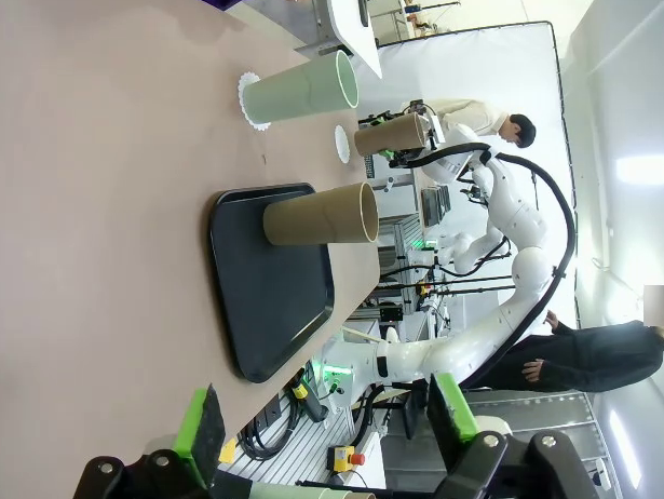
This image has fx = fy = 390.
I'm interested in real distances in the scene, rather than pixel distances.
As the crow flies, point [205, 190] to point [553, 71] is 3.49 m.
Behind point [98, 29], at a greater camera distance, sits point [205, 190], by 0.16 m.
The estimated depth of point [553, 71] from the camera is 2.81 m.
Point [466, 14] lies at a distance from point [566, 110] of about 1.81 m.
From where the picture was taken, point [566, 110] is about 3.26 m away.
